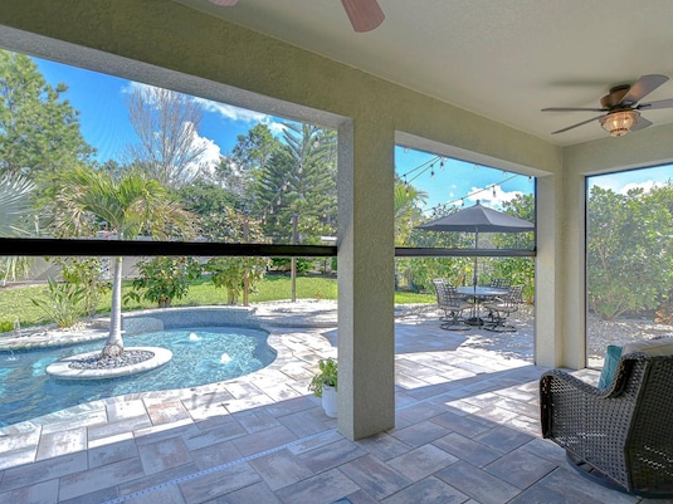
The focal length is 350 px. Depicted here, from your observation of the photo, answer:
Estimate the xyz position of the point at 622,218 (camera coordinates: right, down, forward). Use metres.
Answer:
(3.85, -0.46, 4.56)

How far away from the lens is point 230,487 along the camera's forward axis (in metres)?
2.38

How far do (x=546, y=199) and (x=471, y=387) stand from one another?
2813mm

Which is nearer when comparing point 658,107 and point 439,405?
point 658,107

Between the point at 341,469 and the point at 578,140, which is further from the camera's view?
the point at 578,140

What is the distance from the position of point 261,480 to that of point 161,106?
116 inches

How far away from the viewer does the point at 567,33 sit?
2.30 m

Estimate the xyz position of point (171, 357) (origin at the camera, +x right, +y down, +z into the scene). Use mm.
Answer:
(-2528, 1626, 5578)

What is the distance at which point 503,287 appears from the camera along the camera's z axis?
744cm

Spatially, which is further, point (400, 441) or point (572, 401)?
point (400, 441)

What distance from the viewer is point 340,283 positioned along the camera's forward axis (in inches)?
120

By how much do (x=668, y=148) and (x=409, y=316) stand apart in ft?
17.0

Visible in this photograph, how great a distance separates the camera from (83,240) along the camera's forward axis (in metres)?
2.10

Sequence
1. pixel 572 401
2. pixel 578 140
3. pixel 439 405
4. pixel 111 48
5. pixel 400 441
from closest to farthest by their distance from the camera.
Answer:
pixel 111 48 → pixel 572 401 → pixel 400 441 → pixel 439 405 → pixel 578 140

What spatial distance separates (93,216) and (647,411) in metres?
3.89

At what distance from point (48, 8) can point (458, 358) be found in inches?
217

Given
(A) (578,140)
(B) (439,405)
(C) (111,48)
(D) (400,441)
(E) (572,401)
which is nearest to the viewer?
(C) (111,48)

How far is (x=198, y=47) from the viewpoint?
223 centimetres

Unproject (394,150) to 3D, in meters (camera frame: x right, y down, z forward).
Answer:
(0.53, -0.92, 3.15)

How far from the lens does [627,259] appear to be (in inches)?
179

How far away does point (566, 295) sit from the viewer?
191 inches

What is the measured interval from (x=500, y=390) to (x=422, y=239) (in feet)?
6.40

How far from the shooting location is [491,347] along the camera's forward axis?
583 cm
